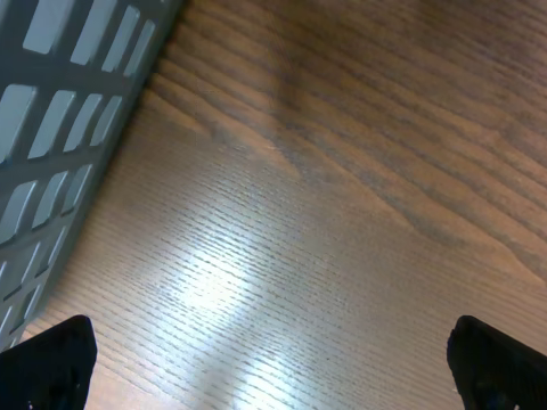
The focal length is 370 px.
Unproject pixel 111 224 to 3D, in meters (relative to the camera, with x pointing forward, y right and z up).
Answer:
(0.235, -0.104, -0.013)

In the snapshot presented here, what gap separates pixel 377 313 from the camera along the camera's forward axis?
0.23 metres

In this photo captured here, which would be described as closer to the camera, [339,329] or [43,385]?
[43,385]

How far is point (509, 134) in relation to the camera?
0.21 m

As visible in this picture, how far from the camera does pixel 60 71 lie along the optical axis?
0.12 meters

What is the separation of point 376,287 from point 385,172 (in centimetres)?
7.1

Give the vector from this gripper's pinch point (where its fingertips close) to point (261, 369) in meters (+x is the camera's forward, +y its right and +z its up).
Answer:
(0.149, -0.006, -0.075)

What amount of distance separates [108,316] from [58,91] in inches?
6.86

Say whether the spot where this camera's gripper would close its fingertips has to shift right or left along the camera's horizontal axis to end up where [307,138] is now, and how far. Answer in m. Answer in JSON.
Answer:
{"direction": "right", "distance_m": 0.021}

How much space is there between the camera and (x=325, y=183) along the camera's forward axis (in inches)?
8.66

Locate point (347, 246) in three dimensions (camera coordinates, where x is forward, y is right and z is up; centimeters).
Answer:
(22.6, 4.5, -2.5)

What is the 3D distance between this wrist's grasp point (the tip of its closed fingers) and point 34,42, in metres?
0.10

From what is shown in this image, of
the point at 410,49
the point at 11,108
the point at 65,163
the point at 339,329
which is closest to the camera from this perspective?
the point at 11,108

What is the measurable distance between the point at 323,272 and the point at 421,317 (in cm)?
6.7

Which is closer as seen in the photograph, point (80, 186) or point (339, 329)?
point (80, 186)

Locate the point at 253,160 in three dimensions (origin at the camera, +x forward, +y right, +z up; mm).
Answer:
(221, -12, 27)

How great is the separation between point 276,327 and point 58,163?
0.523 feet

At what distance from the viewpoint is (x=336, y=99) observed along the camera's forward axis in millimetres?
211

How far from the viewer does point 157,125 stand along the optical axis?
8.72 inches

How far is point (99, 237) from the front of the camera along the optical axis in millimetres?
237

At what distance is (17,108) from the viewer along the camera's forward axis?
104 mm

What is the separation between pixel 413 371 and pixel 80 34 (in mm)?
251

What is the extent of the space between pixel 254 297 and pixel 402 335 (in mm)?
96

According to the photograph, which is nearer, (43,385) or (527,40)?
(43,385)

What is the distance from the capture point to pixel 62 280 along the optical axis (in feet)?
0.80

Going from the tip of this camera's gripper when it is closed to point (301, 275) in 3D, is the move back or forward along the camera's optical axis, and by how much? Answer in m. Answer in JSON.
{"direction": "forward", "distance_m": 0.136}

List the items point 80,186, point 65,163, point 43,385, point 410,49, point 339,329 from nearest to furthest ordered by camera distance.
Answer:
1. point 43,385
2. point 65,163
3. point 80,186
4. point 410,49
5. point 339,329
